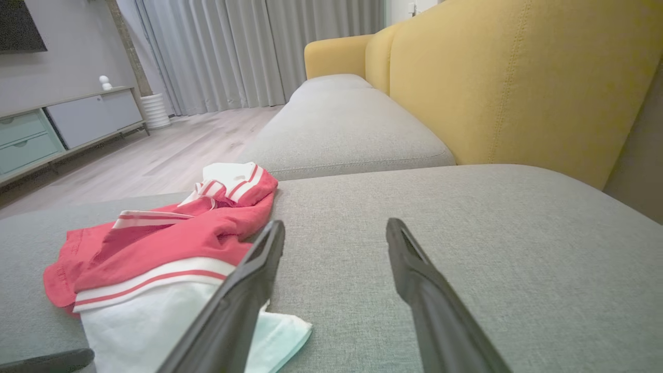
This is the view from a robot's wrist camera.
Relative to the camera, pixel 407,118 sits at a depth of 0.789 m.
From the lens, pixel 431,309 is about 0.069 m away.
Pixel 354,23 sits 3.047 m from the camera.
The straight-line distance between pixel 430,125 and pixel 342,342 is 0.757 m.
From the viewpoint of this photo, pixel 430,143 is 0.604 m away.
